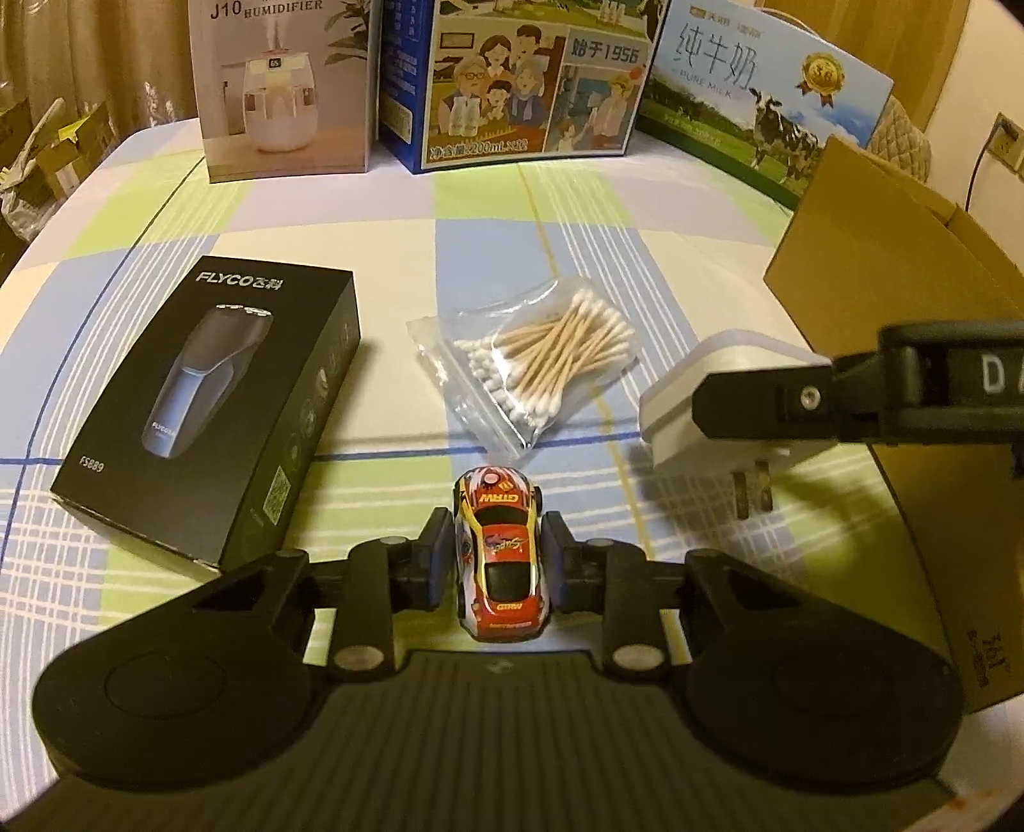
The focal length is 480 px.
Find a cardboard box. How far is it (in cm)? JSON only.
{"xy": [496, 79], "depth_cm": 29.5}
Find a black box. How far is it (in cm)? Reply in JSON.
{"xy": [193, 452], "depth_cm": 12.5}
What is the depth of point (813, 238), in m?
0.254
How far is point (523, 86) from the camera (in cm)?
30.9
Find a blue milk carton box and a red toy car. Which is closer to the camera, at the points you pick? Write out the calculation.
Blue milk carton box: at (752, 93), depth ≈ 37.2 cm
Red toy car: at (499, 579), depth ≈ 12.2 cm
Comparison: 12.2 < 37.2
Answer: red toy car
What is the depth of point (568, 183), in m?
0.354
